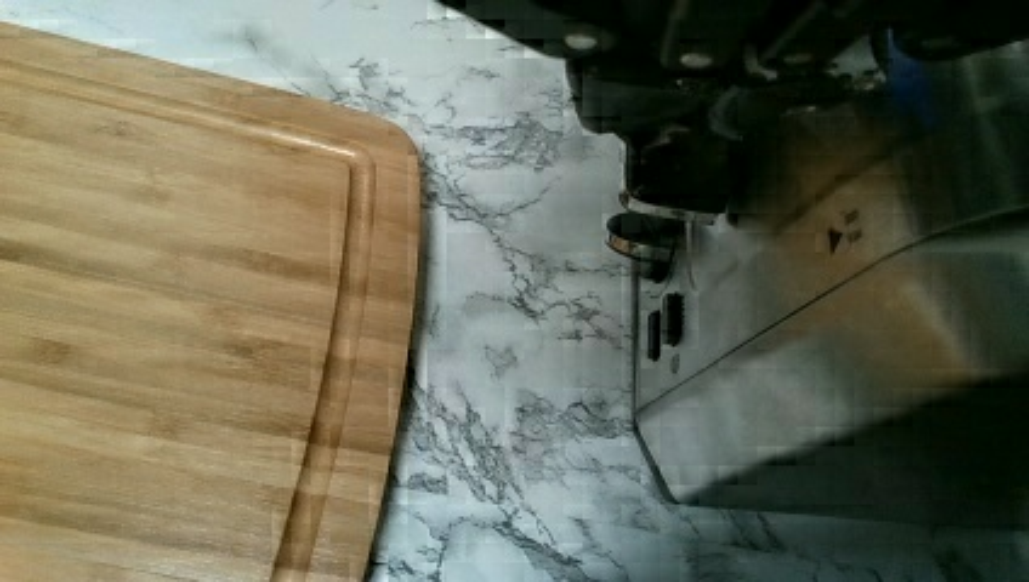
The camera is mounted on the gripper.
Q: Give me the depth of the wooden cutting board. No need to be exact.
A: 248 mm
